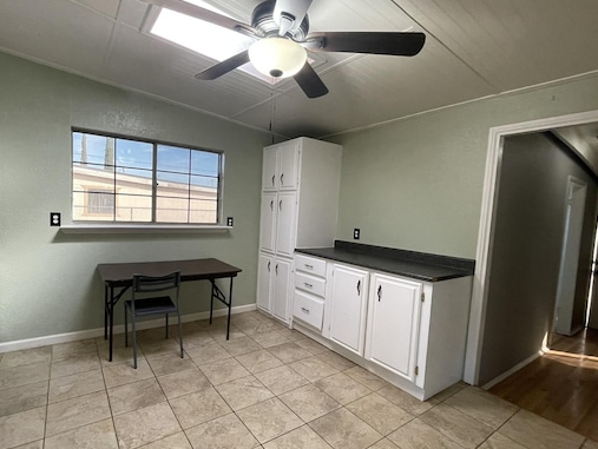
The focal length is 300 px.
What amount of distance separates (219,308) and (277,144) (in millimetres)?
2062

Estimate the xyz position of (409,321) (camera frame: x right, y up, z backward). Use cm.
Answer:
(78, -70, -221)

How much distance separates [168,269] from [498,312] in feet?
9.52

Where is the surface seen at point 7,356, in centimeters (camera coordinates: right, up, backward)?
(-237, -107, -220)

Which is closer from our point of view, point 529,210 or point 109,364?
point 109,364

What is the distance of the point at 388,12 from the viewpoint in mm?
1612

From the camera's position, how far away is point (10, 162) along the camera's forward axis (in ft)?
7.28

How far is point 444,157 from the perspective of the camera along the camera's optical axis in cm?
269

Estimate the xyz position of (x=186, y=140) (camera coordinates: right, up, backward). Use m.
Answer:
(-1.22, 0.89, -3.14)

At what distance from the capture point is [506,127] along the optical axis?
2.33 metres

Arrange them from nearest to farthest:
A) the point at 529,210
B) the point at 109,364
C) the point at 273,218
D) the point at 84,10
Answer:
1. the point at 84,10
2. the point at 109,364
3. the point at 529,210
4. the point at 273,218

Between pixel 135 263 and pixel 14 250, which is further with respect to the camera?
pixel 135 263

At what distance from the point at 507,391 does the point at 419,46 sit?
272 centimetres

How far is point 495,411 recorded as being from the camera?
7.02ft

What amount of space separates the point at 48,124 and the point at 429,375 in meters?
3.59

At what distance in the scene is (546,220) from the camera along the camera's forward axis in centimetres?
310

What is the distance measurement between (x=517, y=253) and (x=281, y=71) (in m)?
2.53

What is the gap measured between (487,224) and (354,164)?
4.91ft

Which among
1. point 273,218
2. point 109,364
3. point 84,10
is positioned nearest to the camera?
point 84,10

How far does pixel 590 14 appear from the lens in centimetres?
153

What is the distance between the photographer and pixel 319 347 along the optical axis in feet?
9.53

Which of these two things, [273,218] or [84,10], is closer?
[84,10]

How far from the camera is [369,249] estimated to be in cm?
323
